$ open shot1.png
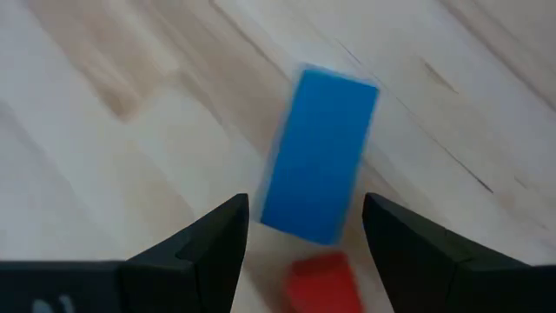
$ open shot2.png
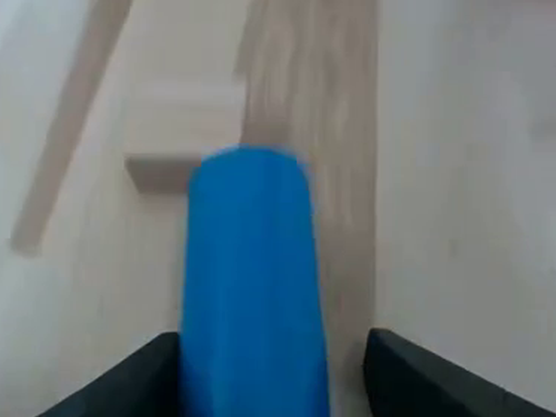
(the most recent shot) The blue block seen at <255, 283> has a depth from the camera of 3.8 inches.
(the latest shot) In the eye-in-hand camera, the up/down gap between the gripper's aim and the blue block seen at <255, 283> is 0.8 inches up.
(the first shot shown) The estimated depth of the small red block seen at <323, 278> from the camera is 4.1 inches.
